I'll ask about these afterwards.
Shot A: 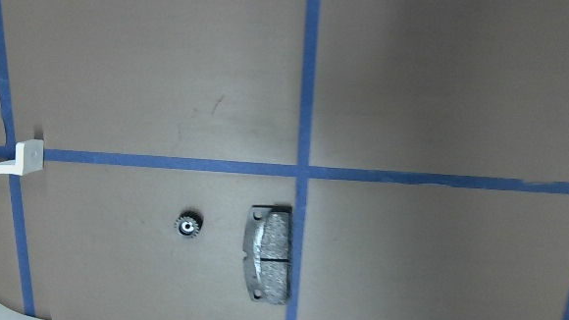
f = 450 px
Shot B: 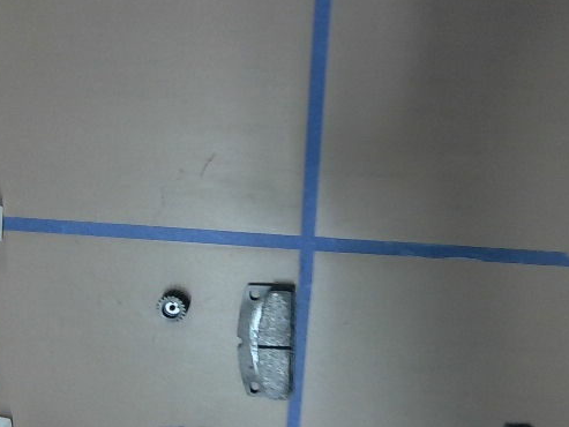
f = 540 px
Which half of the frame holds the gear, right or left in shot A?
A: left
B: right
A

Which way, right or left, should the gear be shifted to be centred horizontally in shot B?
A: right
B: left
A

